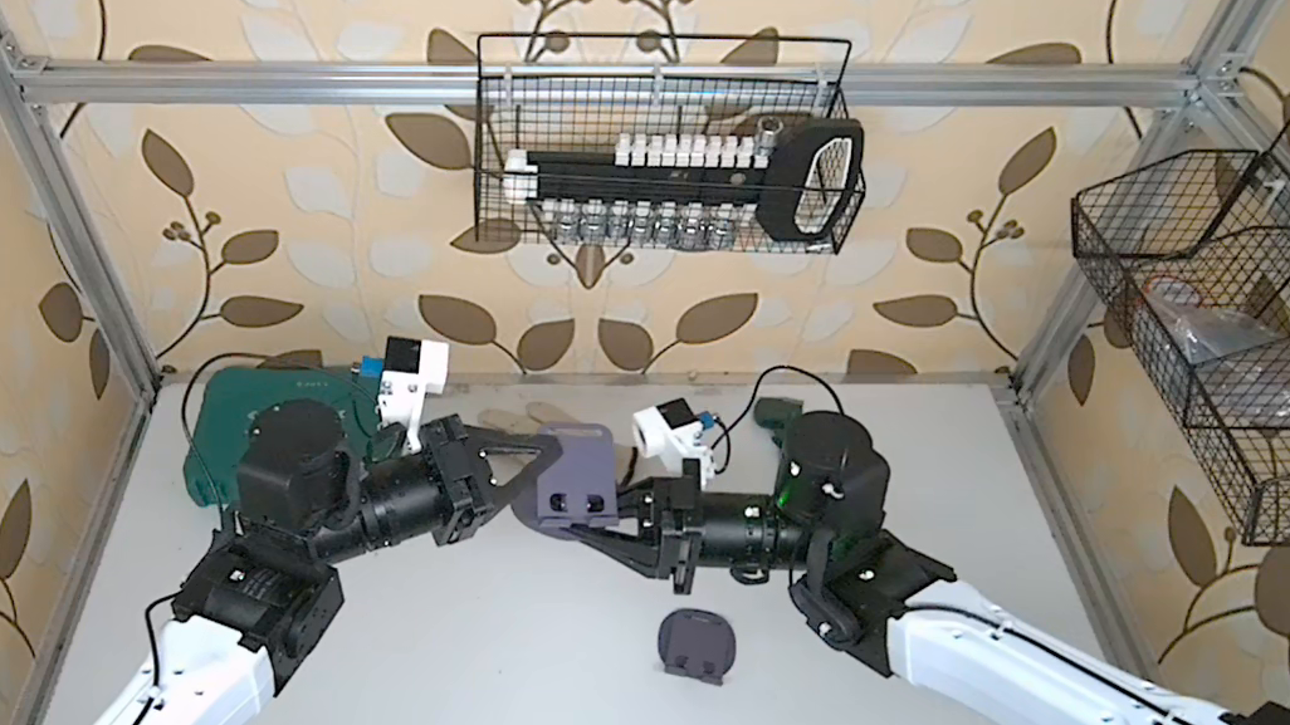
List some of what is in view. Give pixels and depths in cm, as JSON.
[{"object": "socket set in basket", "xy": [796, 179], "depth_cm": 84.0}, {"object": "plastic bag in basket", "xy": [1247, 371], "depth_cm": 71.3}]
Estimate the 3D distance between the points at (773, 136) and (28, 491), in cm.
84.8
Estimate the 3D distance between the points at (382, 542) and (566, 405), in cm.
62.0
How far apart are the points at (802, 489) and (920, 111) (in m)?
0.572
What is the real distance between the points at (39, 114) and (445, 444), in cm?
67.6
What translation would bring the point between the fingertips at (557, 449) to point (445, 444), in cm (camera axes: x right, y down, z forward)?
-7.6, -0.2, -6.9
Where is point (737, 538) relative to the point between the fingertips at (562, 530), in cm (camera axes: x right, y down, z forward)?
12.4, 0.3, -3.8
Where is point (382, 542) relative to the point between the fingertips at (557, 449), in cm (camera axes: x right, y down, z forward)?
-11.9, 6.4, -5.7
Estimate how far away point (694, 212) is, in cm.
87.2
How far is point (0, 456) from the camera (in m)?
0.961
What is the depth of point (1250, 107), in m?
0.883
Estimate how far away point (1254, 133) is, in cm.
85.7
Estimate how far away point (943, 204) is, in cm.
105.4
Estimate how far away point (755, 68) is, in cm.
91.8
